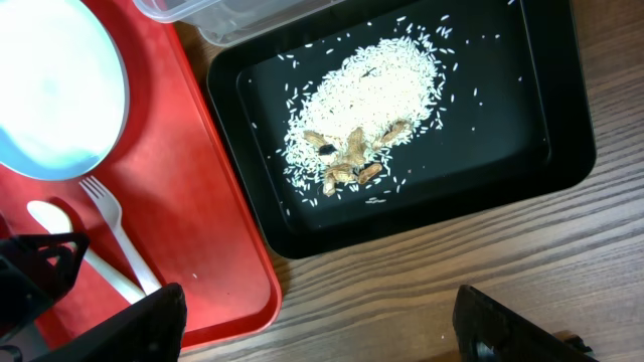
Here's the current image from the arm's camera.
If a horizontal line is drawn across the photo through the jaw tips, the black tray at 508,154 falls above it.
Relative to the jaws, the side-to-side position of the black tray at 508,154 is 165 mm right.
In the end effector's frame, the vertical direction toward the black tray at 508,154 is down.
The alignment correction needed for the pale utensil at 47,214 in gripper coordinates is 297 mm left and 110 mm down.
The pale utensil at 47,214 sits 353 mm from the camera.
